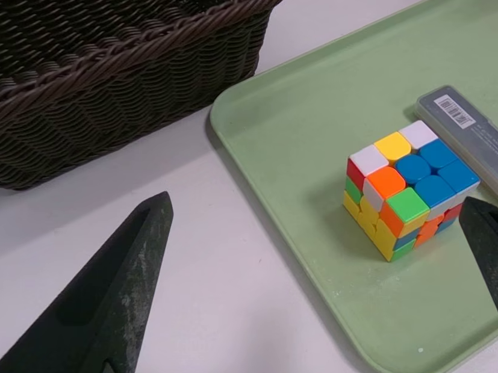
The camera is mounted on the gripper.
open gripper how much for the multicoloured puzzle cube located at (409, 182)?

roughly 2.9 inches

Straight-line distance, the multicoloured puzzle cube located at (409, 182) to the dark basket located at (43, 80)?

roughly 8.7 inches

